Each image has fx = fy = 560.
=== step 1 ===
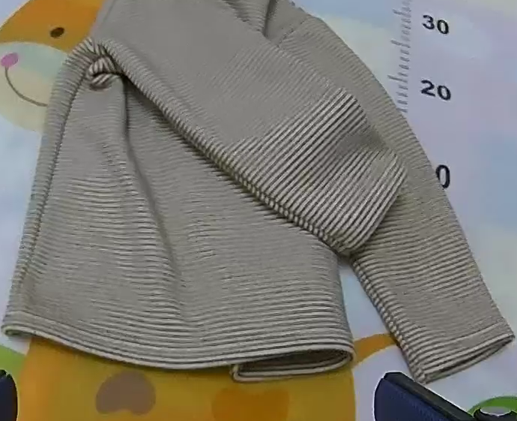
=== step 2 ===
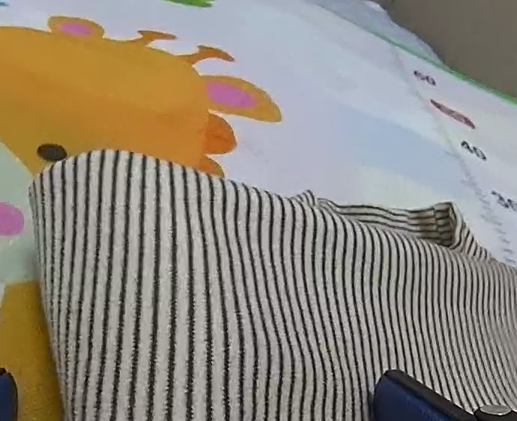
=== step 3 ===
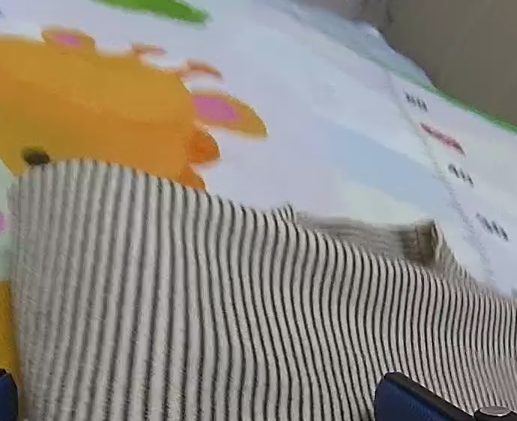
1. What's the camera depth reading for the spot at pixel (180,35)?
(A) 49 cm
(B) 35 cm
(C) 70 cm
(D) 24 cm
(A) 49 cm
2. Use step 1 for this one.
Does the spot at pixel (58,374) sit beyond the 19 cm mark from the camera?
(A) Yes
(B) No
(A) Yes
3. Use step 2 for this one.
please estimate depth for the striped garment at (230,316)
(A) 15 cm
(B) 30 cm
(A) 15 cm
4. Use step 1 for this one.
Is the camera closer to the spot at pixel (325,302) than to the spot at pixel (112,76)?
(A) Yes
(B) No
(A) Yes
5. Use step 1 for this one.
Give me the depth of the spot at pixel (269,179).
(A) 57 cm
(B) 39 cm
(B) 39 cm
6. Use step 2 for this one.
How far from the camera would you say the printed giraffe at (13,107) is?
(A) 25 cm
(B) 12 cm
(A) 25 cm
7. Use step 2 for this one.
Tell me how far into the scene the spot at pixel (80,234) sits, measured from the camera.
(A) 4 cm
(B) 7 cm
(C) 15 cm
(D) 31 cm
(C) 15 cm
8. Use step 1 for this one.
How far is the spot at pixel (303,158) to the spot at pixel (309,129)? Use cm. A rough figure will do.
2 cm
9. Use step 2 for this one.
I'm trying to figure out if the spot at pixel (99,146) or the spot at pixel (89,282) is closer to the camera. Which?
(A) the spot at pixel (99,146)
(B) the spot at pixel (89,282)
(B) the spot at pixel (89,282)
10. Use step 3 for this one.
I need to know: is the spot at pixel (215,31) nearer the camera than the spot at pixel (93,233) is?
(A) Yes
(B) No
(B) No
